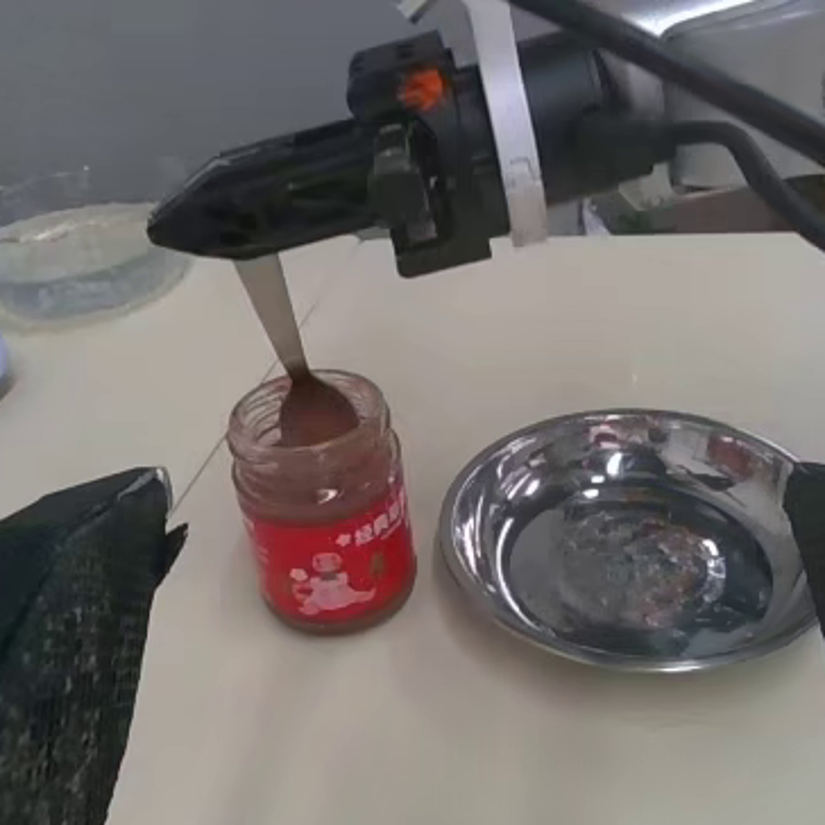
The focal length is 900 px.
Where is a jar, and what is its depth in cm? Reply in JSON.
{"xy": [322, 506], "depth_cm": 29.0}
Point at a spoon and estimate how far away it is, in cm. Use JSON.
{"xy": [318, 415], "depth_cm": 29.5}
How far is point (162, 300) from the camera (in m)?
0.573
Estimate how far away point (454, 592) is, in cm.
32.9
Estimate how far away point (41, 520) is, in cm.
7.8
